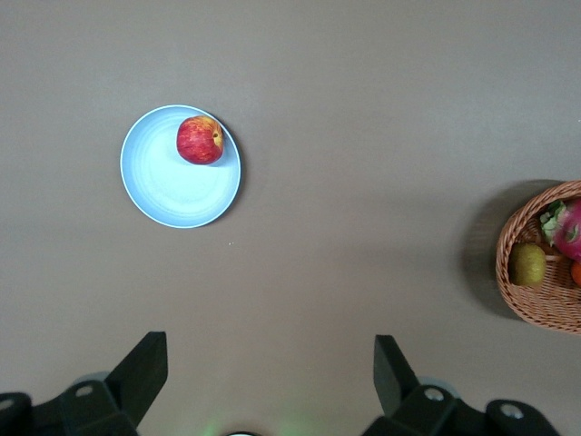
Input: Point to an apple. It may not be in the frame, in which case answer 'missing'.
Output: <200, 139>
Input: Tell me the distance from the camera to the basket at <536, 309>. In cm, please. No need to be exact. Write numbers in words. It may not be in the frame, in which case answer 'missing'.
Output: fifty-eight centimetres
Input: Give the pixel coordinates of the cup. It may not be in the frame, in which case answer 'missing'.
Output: missing
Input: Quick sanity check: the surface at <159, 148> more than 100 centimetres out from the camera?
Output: no
